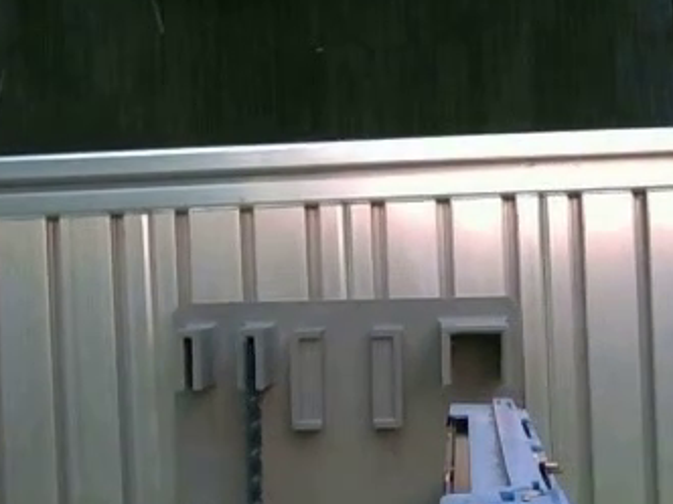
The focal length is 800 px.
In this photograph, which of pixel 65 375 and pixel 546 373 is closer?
pixel 546 373

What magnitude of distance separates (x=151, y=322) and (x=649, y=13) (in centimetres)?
107.0

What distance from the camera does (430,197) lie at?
48.5cm

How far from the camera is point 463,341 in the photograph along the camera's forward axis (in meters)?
0.47

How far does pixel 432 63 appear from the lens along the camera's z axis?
1.31m

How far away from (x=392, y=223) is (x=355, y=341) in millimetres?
74

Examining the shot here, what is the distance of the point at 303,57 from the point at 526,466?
3.989ft

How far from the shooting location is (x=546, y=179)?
0.47 m

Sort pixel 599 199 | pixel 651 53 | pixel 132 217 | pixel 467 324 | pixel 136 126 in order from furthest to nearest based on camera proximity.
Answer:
pixel 136 126
pixel 651 53
pixel 132 217
pixel 599 199
pixel 467 324

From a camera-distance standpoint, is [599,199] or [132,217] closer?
[599,199]

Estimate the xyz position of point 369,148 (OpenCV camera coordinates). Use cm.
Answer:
(2.1, -6.2, 48.6)

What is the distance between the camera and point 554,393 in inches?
18.52

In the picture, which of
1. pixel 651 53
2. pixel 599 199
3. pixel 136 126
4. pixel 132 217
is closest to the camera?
pixel 599 199

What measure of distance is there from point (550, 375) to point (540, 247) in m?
0.08

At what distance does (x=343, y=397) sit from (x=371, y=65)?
931 millimetres

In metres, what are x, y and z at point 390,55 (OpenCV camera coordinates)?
(0.090, -0.320, 1.317)

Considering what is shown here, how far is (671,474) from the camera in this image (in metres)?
0.46

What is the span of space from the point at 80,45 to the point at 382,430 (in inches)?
43.81

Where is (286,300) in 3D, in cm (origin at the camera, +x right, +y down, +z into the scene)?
(-2.8, 2.9, 48.7)

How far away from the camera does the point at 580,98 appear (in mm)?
1270

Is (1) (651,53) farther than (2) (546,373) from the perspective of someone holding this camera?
Yes

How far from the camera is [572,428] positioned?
467 millimetres

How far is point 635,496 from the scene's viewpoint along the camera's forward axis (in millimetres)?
461
